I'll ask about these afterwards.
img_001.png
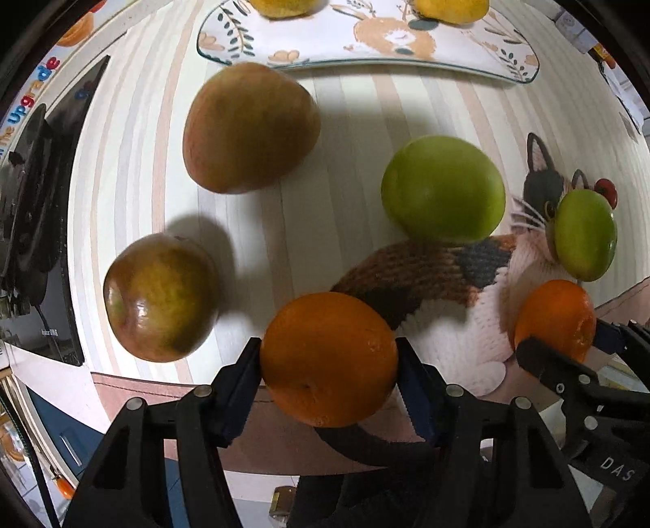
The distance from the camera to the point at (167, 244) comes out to 9.5 cm.
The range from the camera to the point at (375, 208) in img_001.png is 12.9 cm.
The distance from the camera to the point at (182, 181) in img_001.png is 13.3 cm.
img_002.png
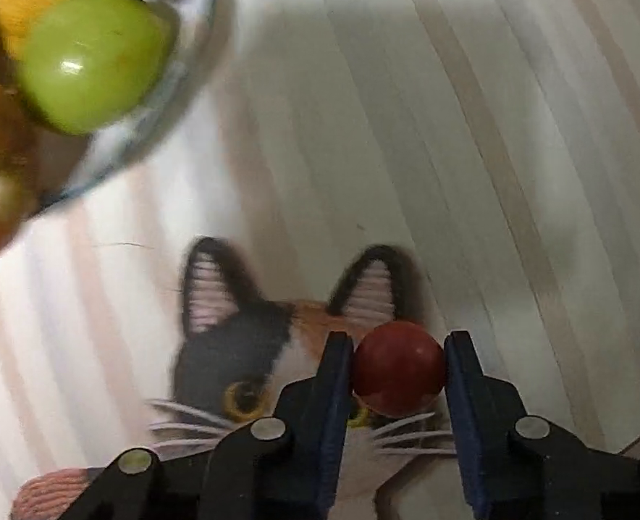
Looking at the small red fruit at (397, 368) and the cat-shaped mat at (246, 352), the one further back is the cat-shaped mat.
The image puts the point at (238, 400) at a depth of 17.5 cm.
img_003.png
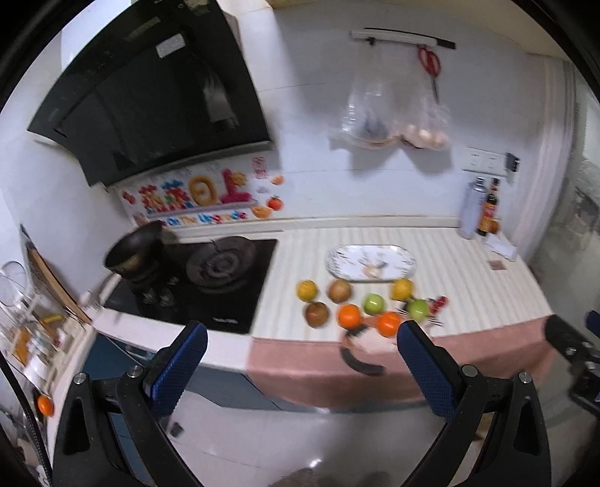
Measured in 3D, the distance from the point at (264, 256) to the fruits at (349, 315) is 38.8 cm.
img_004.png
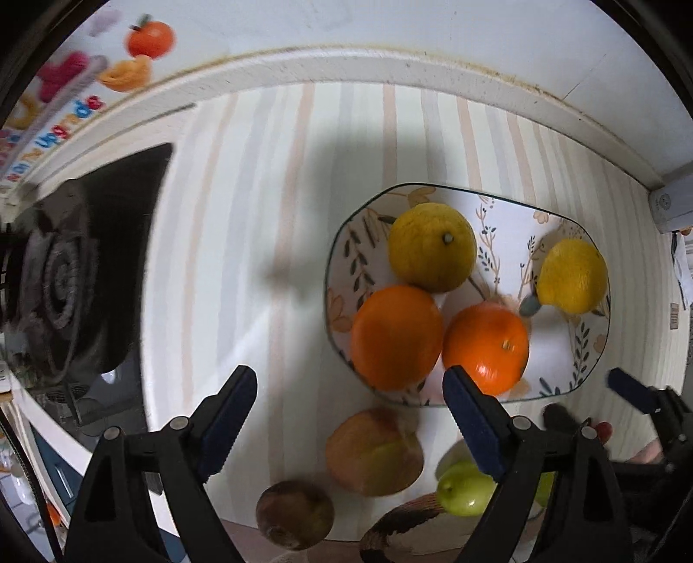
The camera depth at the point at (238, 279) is 20.1 cm.
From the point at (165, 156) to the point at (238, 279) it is 17.6 cm.
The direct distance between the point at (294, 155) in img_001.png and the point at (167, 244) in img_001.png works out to 6.9 cm.
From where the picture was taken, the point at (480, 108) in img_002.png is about 17.7 cm away.
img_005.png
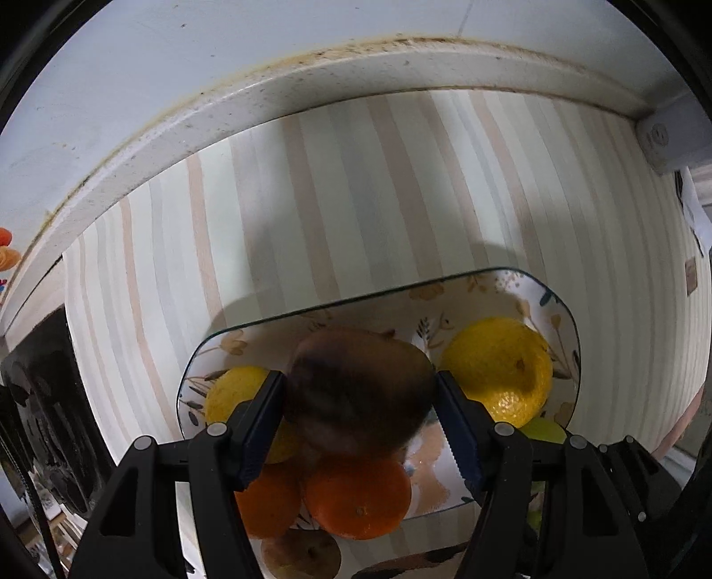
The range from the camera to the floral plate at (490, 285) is 14.2 cm.
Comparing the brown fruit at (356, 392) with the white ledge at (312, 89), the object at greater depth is the white ledge.
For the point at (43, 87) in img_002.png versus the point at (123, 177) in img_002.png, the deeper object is the point at (123, 177) in img_002.png.
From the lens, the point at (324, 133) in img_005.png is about 15.9 cm away.
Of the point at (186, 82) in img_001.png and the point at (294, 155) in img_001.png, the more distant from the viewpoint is the point at (186, 82) in img_001.png.
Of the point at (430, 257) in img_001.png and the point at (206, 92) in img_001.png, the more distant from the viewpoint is the point at (430, 257) in img_001.png.
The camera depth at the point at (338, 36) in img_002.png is 18.2 cm.
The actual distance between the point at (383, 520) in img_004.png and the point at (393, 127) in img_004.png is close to 37.4 cm.
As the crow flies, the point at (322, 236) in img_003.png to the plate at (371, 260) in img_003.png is 21.5 cm.
